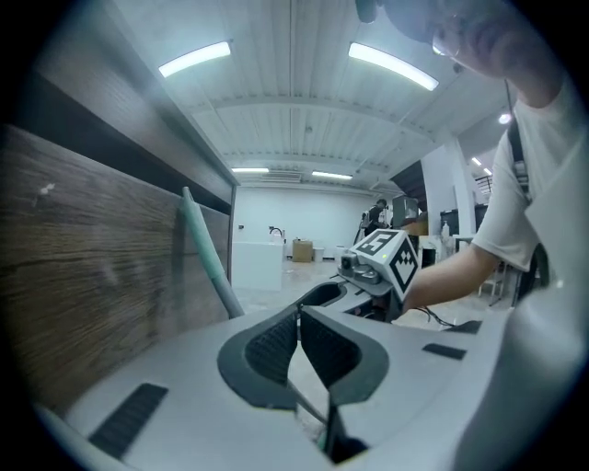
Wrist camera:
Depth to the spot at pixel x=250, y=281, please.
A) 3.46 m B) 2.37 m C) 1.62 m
C
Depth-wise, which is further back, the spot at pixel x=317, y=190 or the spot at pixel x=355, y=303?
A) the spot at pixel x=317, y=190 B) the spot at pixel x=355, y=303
A
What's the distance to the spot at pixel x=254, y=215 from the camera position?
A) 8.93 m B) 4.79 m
B
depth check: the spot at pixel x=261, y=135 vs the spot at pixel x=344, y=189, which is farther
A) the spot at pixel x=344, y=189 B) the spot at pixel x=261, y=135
A
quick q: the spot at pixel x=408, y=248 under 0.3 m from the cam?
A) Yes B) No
A
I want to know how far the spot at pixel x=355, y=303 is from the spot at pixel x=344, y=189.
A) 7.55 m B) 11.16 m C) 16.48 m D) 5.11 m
D
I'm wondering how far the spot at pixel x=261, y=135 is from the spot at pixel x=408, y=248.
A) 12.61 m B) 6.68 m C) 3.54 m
C
